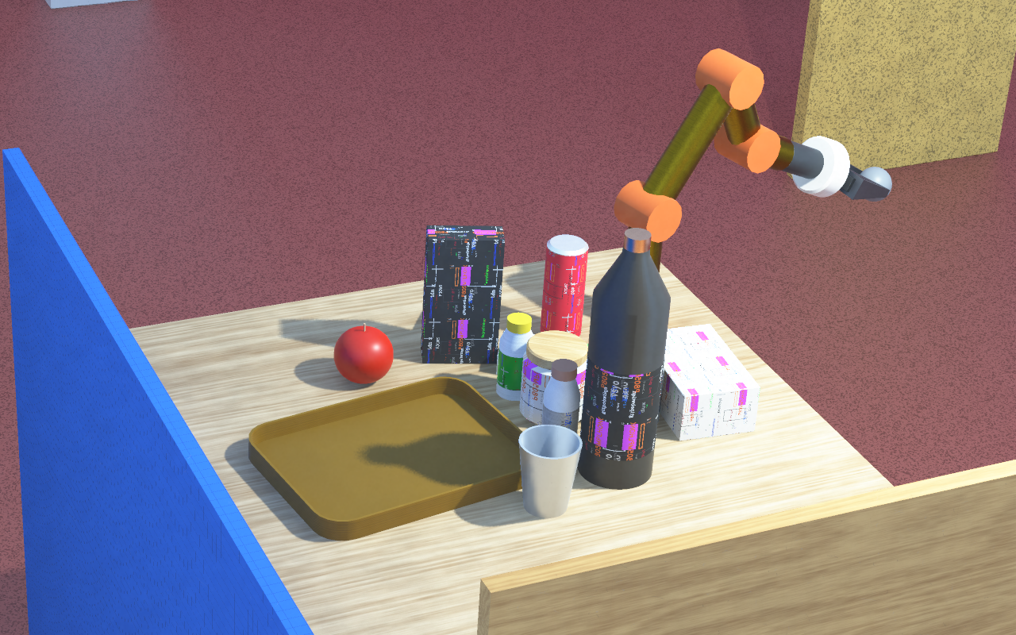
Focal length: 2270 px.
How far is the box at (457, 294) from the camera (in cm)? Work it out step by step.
Actual span: about 9.7 cm
Opposite edges: (423, 293), (501, 296)
Span in pixels = sqrt((501 - 423)^2 + (296 - 293)^2) = 78 px
Depth = focal length * actual span / span in pixels = 2270 * 9.7 / 78 = 282.3 cm
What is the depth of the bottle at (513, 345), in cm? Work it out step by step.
Actual span: about 11.1 cm
Opposite edges: (503, 398), (521, 312)
Span in pixels = sqrt((521 - 503)^2 + (398 - 312)^2) = 88 px
Depth = focal length * actual span / span in pixels = 2270 * 11.1 / 88 = 286.3 cm
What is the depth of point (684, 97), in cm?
553.4
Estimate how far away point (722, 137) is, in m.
2.967
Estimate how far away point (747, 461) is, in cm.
270.1
